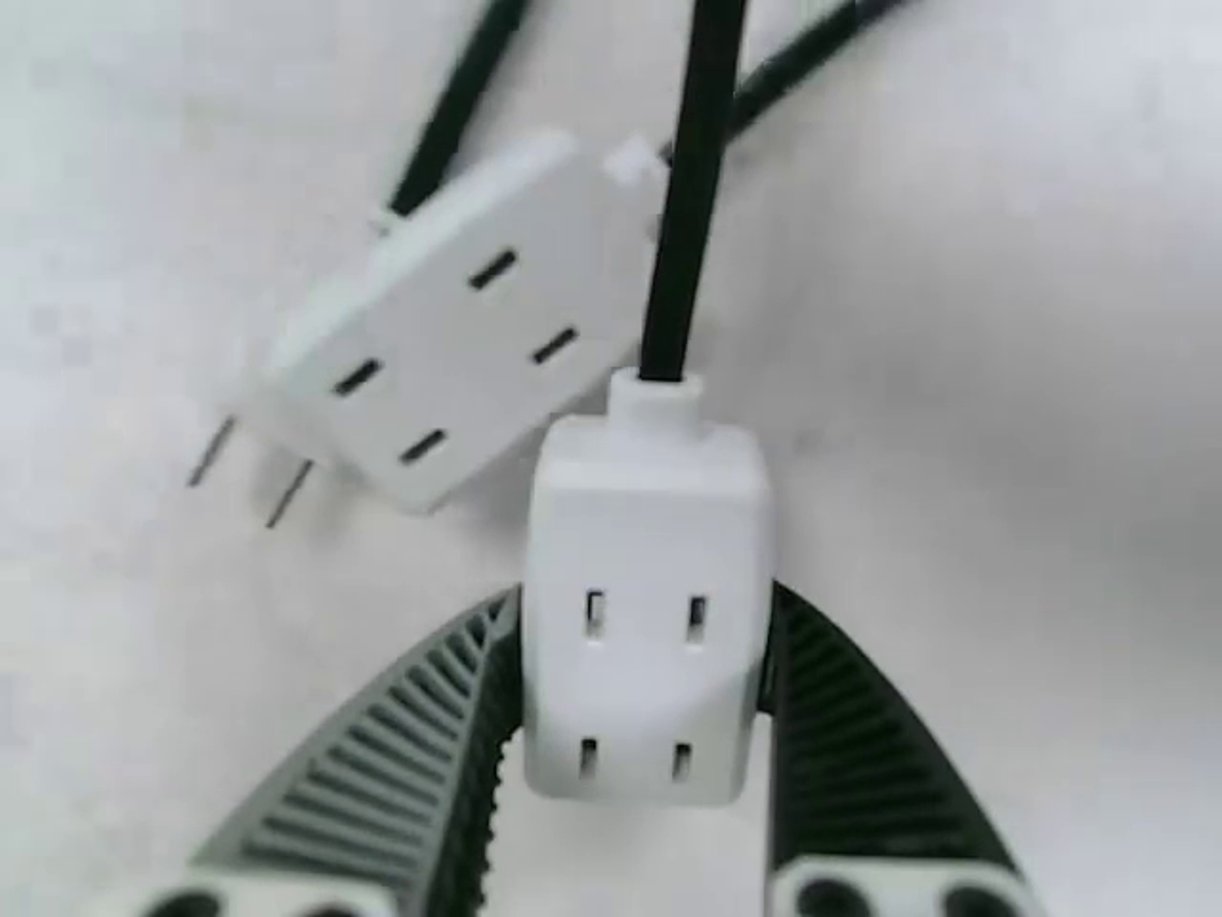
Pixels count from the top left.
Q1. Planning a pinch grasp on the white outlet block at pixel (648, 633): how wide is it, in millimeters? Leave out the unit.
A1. 31

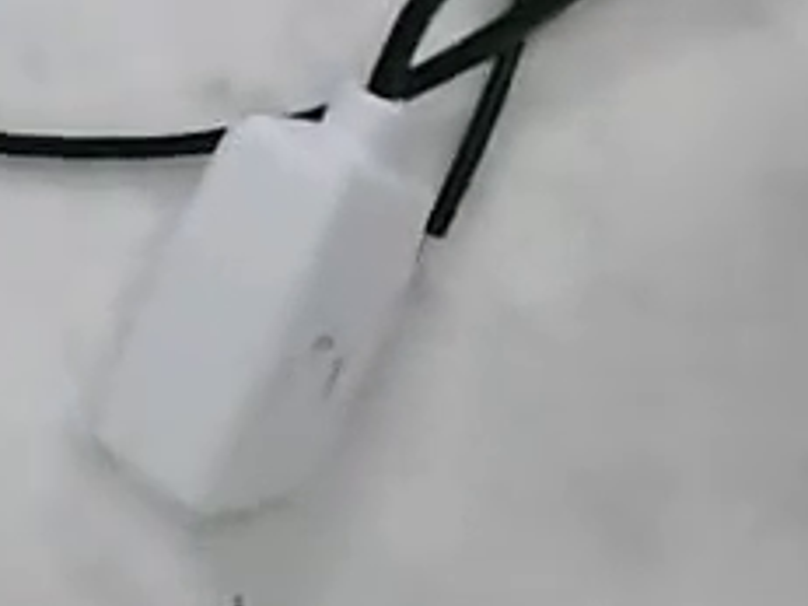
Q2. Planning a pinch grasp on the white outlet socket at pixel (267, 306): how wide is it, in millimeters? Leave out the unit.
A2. 34

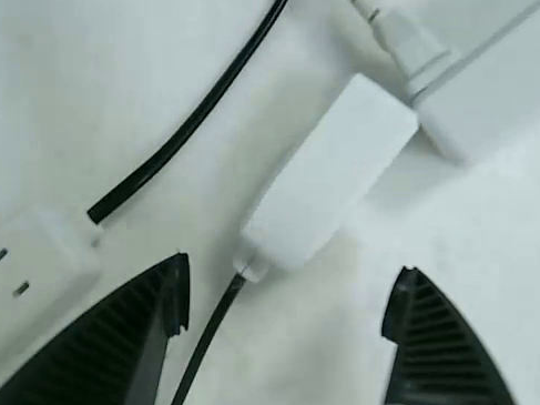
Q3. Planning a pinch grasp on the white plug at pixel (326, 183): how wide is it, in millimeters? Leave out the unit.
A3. 20

